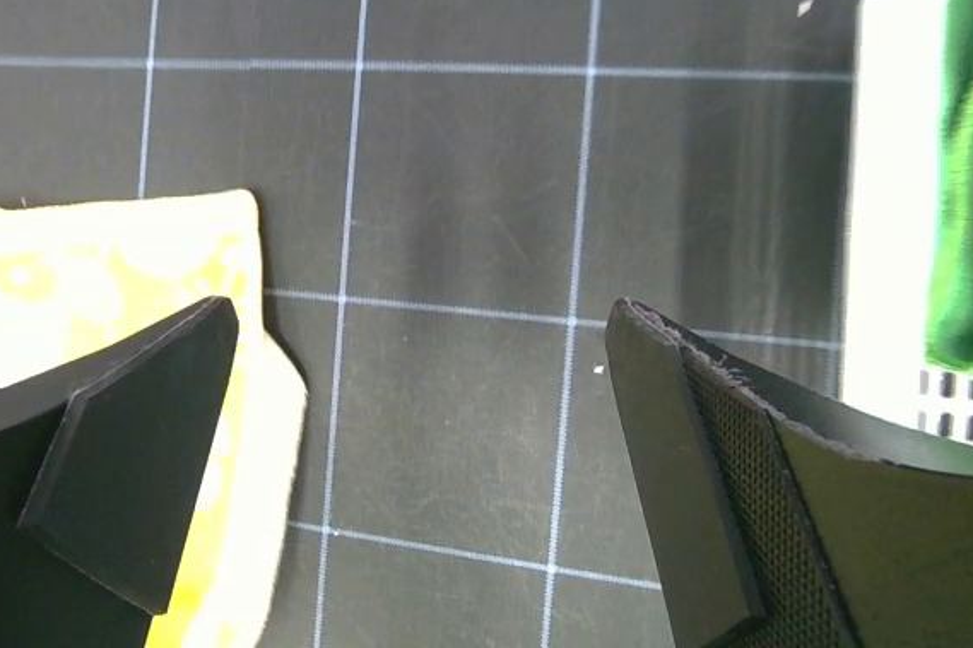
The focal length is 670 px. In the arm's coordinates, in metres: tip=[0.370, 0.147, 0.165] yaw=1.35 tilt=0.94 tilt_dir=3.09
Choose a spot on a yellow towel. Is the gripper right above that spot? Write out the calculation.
Yellow towel: at (41, 288)
Going straight down, the gripper lands at: (499, 295)
Offset right in the picture ≈ -0.232 m
Offset up in the picture ≈ 0.001 m
Picture right, in the arm's axes = (cos(yaw), sin(yaw)) = (cos(1.35), sin(1.35)) = (0.219, 0.976)
Picture up, in the arm's axes = (-sin(yaw), cos(yaw)) = (-0.976, 0.219)
Move = offset right × picture right + offset up × picture up = -0.232 × (0.219, 0.976) + 0.001 × (-0.976, 0.219) = (-0.052, -0.226) m
Goal = tip + move = (0.370, 0.147) + (-0.052, -0.226) = (0.318, -0.079) m
Length of the move = √((-0.052)² + (-0.226)²) = 0.232 m
Lined up (within 0.02 m)? 0.232 ≥ 0.02, so no
